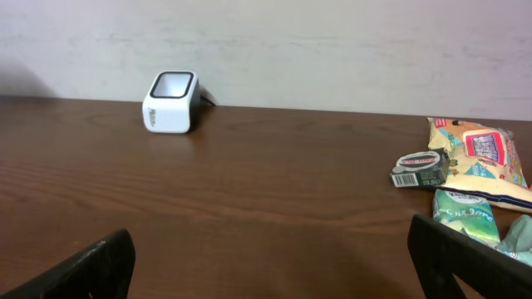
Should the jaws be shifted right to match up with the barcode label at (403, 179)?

Yes.

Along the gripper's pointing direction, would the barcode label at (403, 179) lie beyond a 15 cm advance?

Yes.

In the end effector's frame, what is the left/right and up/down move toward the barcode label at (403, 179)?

18.7 cm to the right, then 11.8 cm down.

